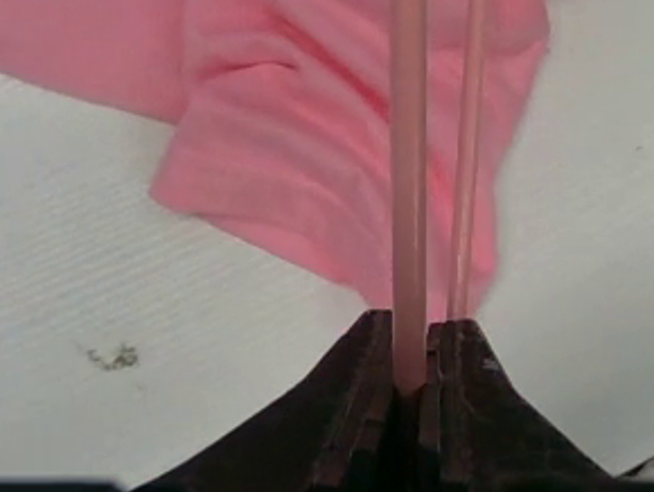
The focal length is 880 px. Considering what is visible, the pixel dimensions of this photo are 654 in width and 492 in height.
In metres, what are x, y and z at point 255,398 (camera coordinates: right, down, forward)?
(-0.026, 0.057, 0.341)

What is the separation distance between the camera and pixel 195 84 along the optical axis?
0.317m

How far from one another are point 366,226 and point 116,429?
11.9 centimetres

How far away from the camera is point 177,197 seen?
1.048ft

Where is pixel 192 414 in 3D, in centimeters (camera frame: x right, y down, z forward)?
(-4.9, 6.2, 33.9)

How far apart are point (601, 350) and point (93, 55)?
22.5 cm

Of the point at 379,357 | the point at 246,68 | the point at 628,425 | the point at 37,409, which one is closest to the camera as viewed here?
the point at 379,357

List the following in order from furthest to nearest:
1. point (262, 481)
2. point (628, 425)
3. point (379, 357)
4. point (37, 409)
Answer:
point (628, 425)
point (37, 409)
point (379, 357)
point (262, 481)

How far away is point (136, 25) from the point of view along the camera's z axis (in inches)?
12.73

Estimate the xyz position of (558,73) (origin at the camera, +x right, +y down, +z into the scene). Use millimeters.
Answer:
(91, -68, 338)

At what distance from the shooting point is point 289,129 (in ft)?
1.021

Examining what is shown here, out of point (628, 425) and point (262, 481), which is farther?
point (628, 425)

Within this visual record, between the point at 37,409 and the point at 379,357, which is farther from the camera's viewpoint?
the point at 37,409

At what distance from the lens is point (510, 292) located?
0.345m

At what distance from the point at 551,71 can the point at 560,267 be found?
78 mm

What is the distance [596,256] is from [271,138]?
0.139 m

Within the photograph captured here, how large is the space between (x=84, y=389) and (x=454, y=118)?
0.167m

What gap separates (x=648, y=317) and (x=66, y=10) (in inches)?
9.89

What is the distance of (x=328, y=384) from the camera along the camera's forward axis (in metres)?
0.108

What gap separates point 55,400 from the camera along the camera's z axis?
33.4cm

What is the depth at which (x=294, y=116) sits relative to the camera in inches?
12.28

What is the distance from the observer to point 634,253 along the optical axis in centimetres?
34.8
